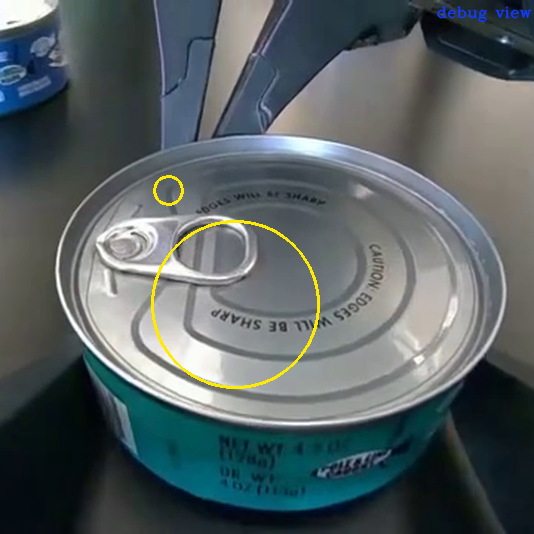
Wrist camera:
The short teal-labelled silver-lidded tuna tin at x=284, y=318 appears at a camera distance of 8.2cm.
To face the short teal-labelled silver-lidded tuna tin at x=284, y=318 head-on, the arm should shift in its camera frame up.
